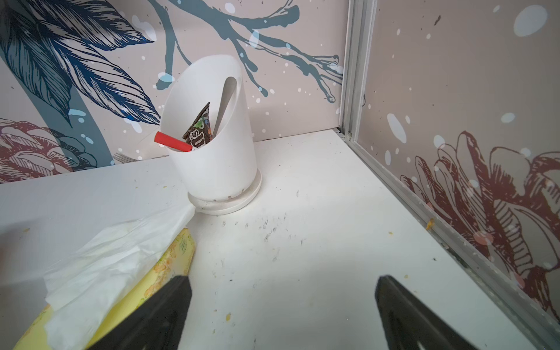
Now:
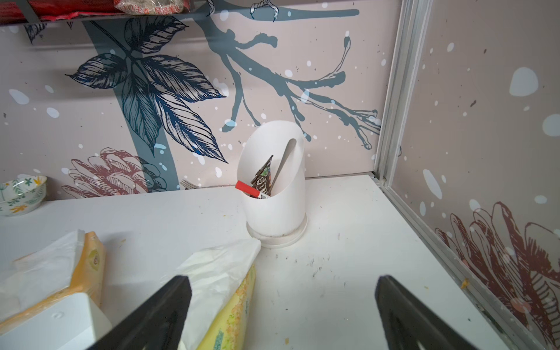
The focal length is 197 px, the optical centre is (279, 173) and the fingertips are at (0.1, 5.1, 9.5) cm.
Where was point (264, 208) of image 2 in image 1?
[198, 163]
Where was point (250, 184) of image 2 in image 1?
[182, 139]
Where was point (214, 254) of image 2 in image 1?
[131, 227]
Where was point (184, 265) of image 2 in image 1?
[88, 246]
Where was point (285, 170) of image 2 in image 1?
[224, 116]
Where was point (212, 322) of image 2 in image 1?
[108, 312]
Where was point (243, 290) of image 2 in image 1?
[164, 266]
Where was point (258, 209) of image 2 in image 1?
[191, 166]
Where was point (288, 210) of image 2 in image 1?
[232, 164]
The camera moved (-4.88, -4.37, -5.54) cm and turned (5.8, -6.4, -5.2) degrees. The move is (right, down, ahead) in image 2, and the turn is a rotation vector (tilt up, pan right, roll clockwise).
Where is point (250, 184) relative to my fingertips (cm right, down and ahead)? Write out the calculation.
Same point in image 1: (182, 139)
Lens distortion: small
With the camera's turn undone = (182, 139) rotated by (-5.8, 6.4, 5.2) degrees = (211, 153)
Disparity in x = 211 − 250 = -39 px
Pixels from centre = 211 − 279 = -68 px
Depth = (focal length × move right − pixels from centre × move ahead) ÷ disparity = (197 × (-4.88) − (-68) × (-5.54)) ÷ (-39) = (-961.36 − 376.72) ÷ (-39) = -1338.08 ÷ (-39) = 34.3 cm
Right of the camera ≈ -5.1 cm
Down from the camera ≈ 1.7 cm
From the fingertips = (right, down, depth) − fingertips = (-5.1, 1.7, 34.3) − (0.1, 5.1, 9.5) = (-5.2, -3.4, 24.8) cm
Would the fingertips close on that exact spot? no
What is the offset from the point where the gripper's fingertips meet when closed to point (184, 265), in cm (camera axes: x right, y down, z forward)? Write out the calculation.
Same point in image 1: (88, 246)
Lens distortion: small
With the camera's turn undone = (88, 246) rotated by (-5.8, 6.4, 5.2) degrees = (115, 245)
Disparity in x = 115 − 184 = -69 px
Pixels from centre = 115 − 279 = -164 px
Depth = (focal length × move right − pixels from centre × move ahead) ÷ disparity = (197 × (-4.88) − (-164) × (-5.54)) ÷ (-69) = (-961.36 − 908.56) ÷ (-69) = -1869.92 ÷ (-69) = 27.1 cm
Right of the camera ≈ -13.2 cm
Down from the camera ≈ 11.9 cm
From the fingertips = (right, down, depth) − fingertips = (-13.2, 11.9, 27.1) − (0.1, 5.1, 9.5) = (-13.3, 6.8, 17.6) cm
Would the fingertips close on that exact spot? no
